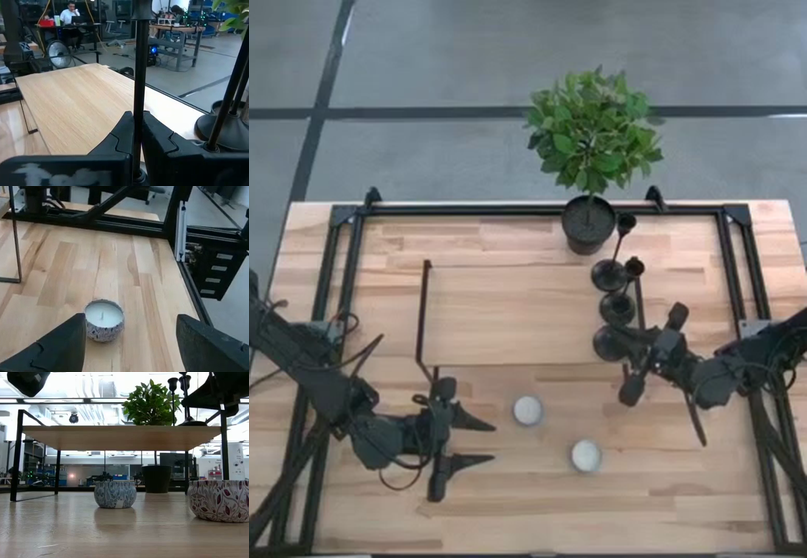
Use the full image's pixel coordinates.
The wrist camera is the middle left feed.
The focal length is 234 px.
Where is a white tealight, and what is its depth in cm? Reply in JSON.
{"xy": [104, 320], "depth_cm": 32.4}
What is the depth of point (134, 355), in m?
0.32
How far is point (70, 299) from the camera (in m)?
0.40
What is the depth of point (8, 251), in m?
0.48
